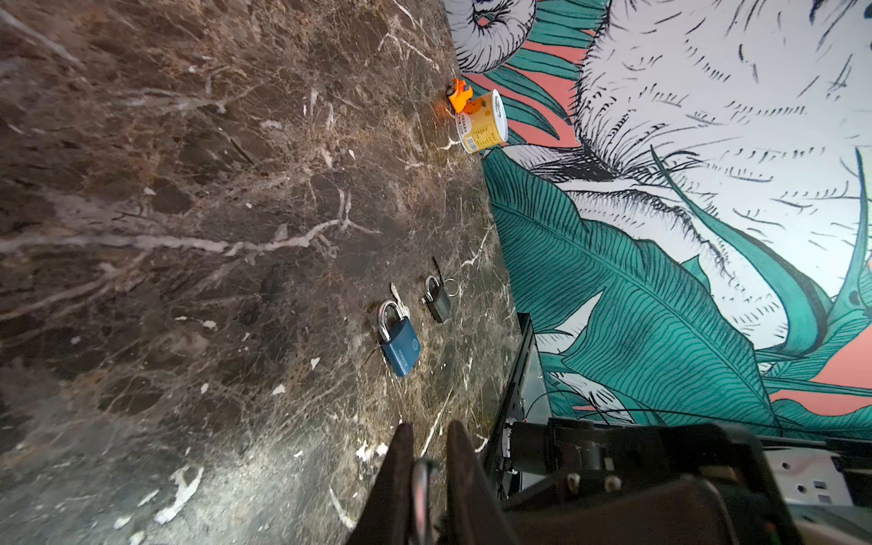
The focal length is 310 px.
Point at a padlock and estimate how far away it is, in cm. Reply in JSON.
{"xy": [401, 347], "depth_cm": 26.9}
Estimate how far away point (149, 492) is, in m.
0.13
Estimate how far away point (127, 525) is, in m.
0.12
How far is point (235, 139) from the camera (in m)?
0.18
